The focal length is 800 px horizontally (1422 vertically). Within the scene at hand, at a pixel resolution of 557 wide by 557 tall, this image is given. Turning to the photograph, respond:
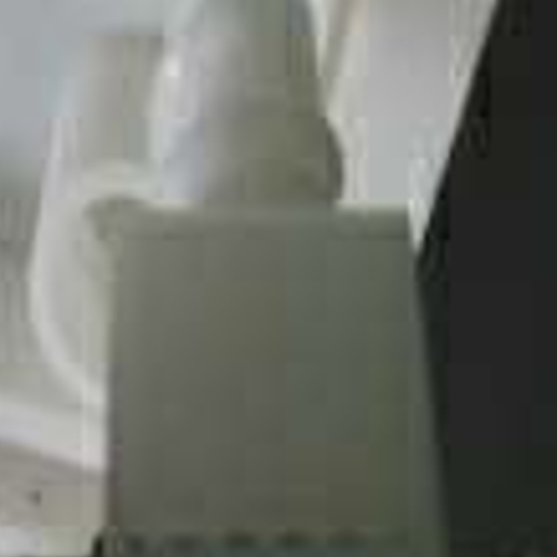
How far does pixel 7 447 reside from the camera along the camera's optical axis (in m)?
0.161

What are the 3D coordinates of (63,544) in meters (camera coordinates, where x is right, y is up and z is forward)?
(-0.043, -0.030, 0.161)

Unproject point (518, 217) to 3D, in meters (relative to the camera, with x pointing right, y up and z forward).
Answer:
(0.052, 0.008, 0.181)

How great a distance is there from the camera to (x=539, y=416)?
0.666 feet

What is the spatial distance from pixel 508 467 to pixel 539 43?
0.068 metres

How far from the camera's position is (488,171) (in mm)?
176

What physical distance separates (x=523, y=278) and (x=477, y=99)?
0.031 meters

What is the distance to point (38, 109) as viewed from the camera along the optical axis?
156mm

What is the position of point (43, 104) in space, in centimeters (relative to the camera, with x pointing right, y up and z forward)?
(-4.6, 1.9, 15.5)

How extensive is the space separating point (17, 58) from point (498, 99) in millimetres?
97

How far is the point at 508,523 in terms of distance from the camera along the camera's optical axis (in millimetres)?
216

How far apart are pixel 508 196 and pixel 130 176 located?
0.086 metres

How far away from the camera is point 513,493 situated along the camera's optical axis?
21.2cm

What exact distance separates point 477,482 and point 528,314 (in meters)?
0.031

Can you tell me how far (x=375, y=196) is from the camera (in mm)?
139

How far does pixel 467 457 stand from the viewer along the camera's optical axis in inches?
8.11

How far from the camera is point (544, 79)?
169mm
